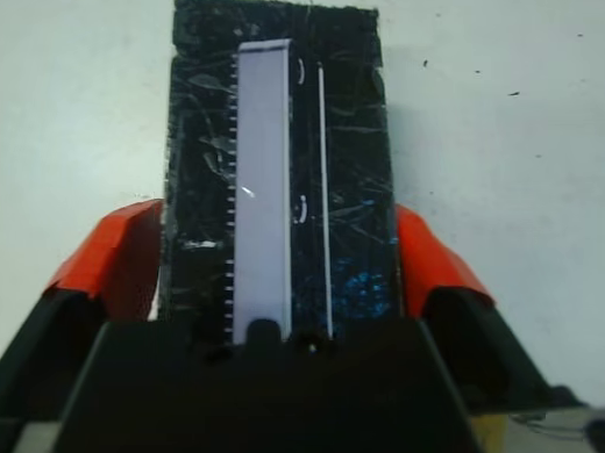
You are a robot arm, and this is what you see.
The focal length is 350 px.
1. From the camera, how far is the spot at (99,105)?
14.0 cm
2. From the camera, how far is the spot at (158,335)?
5.4 cm
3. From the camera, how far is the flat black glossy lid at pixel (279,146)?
10.0 cm
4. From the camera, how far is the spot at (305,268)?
9.3 cm
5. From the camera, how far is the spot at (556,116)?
15.1 cm
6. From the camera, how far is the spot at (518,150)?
14.8 cm
